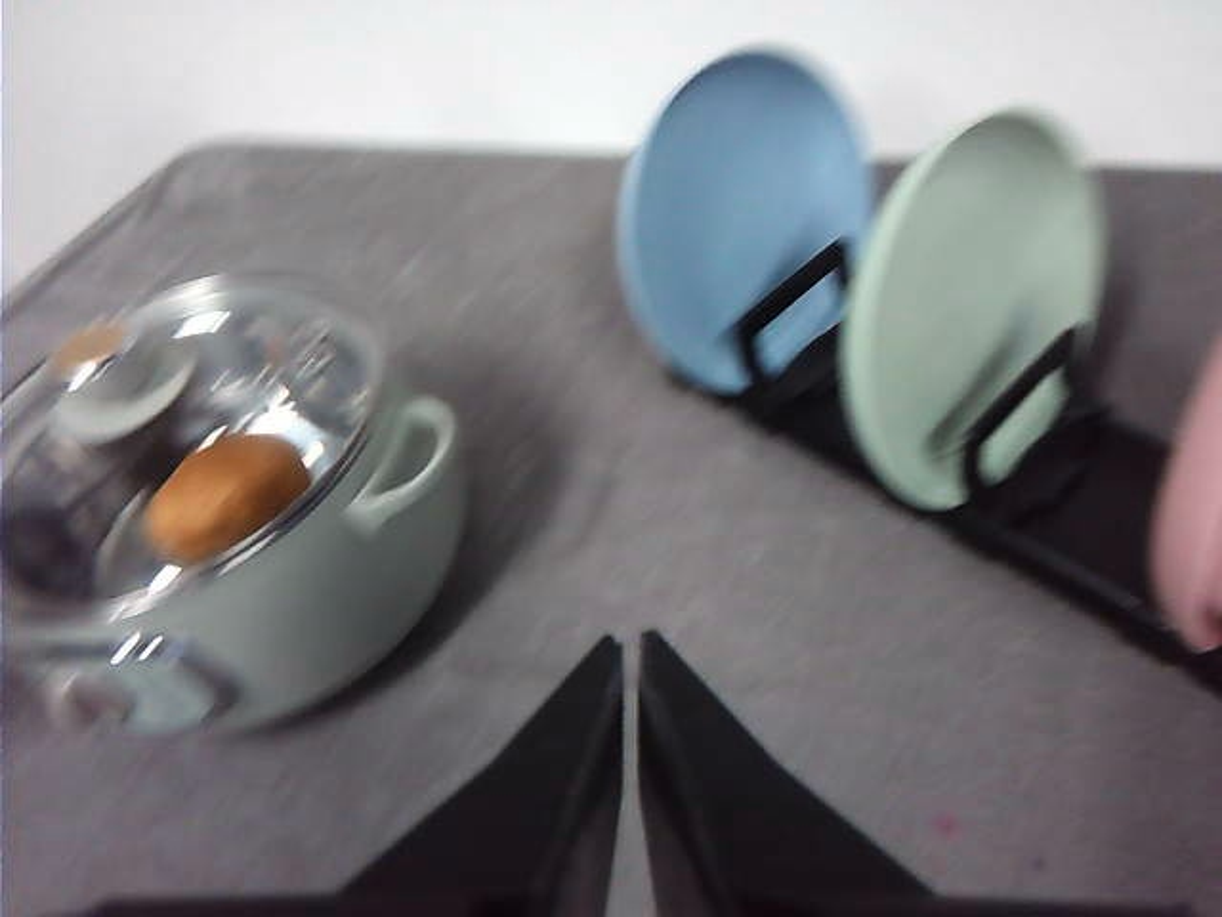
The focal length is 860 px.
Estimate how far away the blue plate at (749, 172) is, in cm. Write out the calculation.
Physical size ≈ 18.6 cm
Opposite edges: (640, 323), (833, 94)
Size in pixels = √((833 - 640)² + (323 - 94)²) = 299 px
Distance from the camera = focal length · physical size / size in pixels = 860 · 18.6 / 299 = 53.5 cm
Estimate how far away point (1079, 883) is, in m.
0.36
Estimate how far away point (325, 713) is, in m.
0.48
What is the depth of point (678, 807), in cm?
8.3
